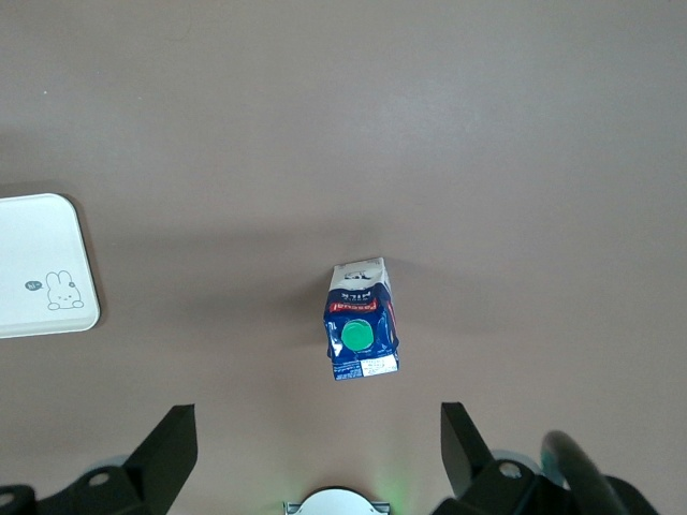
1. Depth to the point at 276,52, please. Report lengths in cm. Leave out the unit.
56.4
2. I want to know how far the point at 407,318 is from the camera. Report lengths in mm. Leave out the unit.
643
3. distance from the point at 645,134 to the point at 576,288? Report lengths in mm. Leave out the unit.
231
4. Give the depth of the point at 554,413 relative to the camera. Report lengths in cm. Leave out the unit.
66.9
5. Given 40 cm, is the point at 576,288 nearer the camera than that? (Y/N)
N
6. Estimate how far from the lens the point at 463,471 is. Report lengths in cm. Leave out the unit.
12.2
